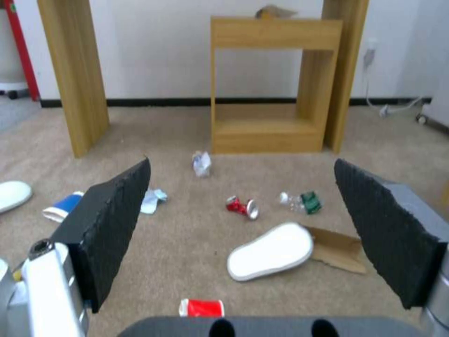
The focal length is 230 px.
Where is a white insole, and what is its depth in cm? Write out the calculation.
Location: (284, 247)
Opposite edges: (230, 274), (309, 234)
Apparent size = sqrt((309 - 230)^2 + (274 - 234)^2) = 89 px
Real size ≈ 25.2 cm
Distance = focal length * real size / apparent size = 230 * 25.2 / 89 = 65.1 cm
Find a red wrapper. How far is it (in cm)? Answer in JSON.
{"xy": [191, 308], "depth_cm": 50.0}
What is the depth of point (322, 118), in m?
1.117
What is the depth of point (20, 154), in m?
1.123
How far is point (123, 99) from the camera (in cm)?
164.7
